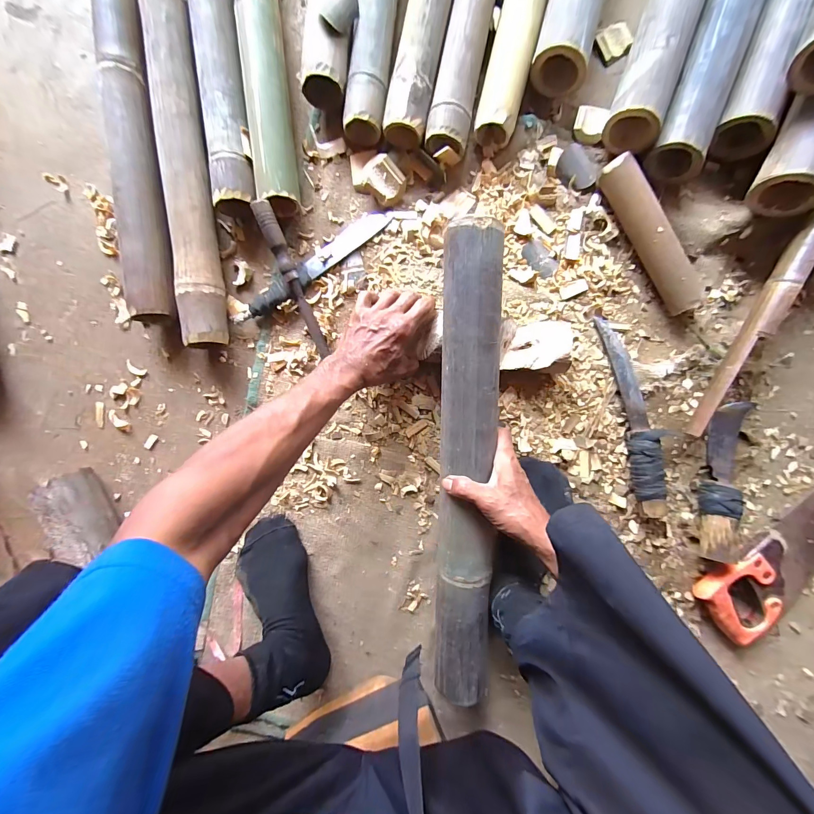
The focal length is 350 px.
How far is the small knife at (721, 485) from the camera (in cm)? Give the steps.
Edge pixels: (731, 403), (714, 561)
Physical size across the view: about 23.5 cm
Size in pixels = sqrt((731 - 714)^2 + (561 - 403)^2) = 159 px
Depth = focal length * physical size / size in pixels = 350 * 23.5 / 159 = 51.7 cm
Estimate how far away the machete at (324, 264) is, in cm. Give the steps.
Edge pixels: (247, 315), (390, 214)
Physical size across the view: about 26.2 cm
Size in pixels = sqrt((390 - 247)^2 + (315 - 214)^2) = 175 px
Depth = focal length * physical size / size in pixels = 350 * 26.2 / 175 = 52.4 cm
